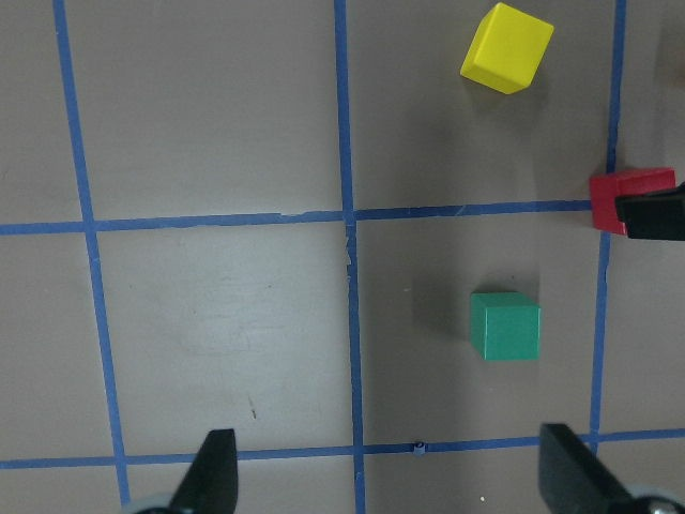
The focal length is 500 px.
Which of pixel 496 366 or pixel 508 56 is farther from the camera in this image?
pixel 496 366

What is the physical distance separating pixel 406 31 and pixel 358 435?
38.2 centimetres

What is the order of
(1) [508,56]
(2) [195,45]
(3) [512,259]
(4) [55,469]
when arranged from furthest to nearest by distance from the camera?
(4) [55,469] > (3) [512,259] > (2) [195,45] > (1) [508,56]

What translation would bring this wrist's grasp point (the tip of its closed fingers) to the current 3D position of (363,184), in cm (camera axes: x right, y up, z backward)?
(0.4, 12.5, -29.2)

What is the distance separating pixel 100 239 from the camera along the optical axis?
45.7cm

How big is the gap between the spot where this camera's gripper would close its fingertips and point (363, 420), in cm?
35.1

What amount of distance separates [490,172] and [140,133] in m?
0.32

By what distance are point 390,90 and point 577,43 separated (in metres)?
0.17

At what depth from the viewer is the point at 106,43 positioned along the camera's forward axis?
1.396 ft

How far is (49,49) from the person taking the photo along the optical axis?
42.5 cm

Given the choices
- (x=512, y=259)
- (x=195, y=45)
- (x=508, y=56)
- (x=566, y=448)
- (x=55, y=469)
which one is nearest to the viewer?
(x=566, y=448)

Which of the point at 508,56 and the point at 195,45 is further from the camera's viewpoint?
the point at 195,45

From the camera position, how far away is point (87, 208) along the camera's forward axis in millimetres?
451

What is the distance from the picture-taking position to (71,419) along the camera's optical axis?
1.606ft

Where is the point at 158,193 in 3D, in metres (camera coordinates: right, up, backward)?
(-0.169, 0.060, -0.450)

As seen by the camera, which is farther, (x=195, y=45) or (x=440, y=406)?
(x=440, y=406)

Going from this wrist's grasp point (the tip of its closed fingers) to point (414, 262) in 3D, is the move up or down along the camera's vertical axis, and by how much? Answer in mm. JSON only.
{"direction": "up", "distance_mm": 54}

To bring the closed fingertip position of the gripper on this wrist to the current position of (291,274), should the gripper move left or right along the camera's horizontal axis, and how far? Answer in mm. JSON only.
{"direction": "left", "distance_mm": 63}

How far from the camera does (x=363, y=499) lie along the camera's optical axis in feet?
1.68

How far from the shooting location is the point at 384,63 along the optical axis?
17.06 inches

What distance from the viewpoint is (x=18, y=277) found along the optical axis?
46.2cm

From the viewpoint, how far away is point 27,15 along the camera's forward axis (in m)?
0.42

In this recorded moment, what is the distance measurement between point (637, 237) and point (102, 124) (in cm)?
44.4

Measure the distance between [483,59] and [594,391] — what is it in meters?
0.34

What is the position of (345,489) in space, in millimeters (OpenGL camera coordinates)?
(0, -237, -510)

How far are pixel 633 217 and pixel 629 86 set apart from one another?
15.7cm

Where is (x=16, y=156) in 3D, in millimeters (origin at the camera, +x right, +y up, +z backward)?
(-294, 91, -442)
